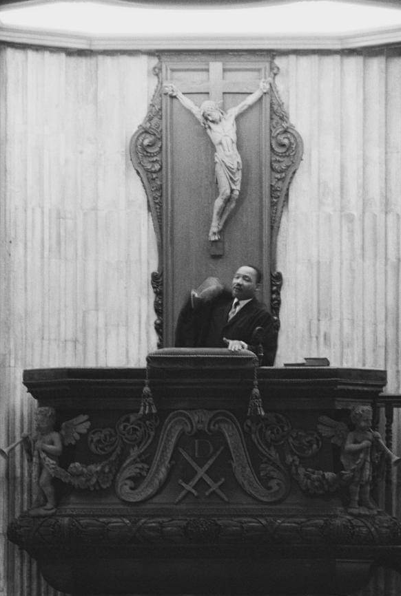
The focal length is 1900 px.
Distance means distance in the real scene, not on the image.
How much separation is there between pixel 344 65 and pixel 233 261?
5.92 ft

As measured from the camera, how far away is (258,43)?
1509cm

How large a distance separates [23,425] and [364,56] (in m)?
3.97

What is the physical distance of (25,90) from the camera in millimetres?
14901

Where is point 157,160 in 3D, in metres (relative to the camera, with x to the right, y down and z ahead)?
(-0.34, -1.09, 15.01)

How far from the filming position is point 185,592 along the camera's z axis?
13.2m

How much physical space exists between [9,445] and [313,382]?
2783mm

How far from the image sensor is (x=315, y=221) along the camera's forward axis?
15.0 meters

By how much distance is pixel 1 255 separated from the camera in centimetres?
1472

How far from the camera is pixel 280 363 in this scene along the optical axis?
585 inches

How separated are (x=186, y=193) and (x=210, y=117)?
0.63 metres

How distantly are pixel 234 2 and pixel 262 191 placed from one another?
62.5 inches

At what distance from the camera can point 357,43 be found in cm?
1497

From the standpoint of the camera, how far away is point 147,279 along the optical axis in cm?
1495

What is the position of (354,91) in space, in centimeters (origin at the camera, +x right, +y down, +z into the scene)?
(122, -164, 1502)

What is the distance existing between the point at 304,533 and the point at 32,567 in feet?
8.57

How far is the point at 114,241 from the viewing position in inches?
589

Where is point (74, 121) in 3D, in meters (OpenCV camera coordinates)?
(-1.00, -1.40, 15.02)
